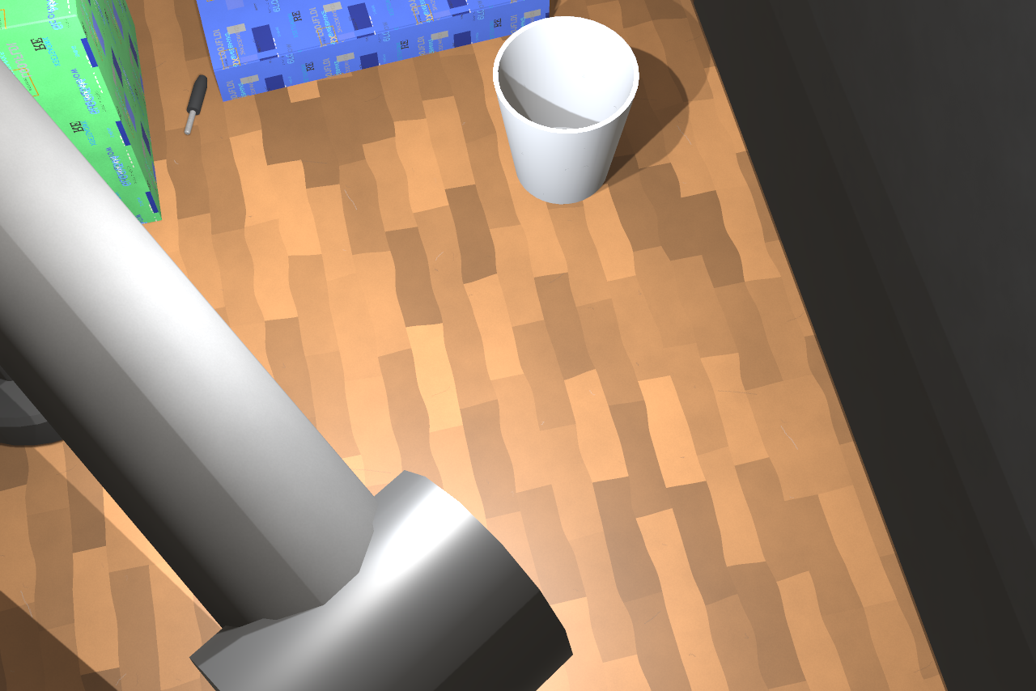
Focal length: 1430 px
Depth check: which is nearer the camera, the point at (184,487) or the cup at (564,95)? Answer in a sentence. Of the point at (184,487) and the cup at (564,95), the camera is closer to the point at (184,487).
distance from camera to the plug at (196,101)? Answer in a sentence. The estimated depth of the plug at (196,101) from the camera is 95.6 cm.
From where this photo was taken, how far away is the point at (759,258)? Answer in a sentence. The camera is separated from the point at (759,258) by 91.0 cm.
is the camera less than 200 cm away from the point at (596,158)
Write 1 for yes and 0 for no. 1
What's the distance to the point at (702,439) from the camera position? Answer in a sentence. In this image, the depth of the point at (702,439) is roughly 85.3 cm.
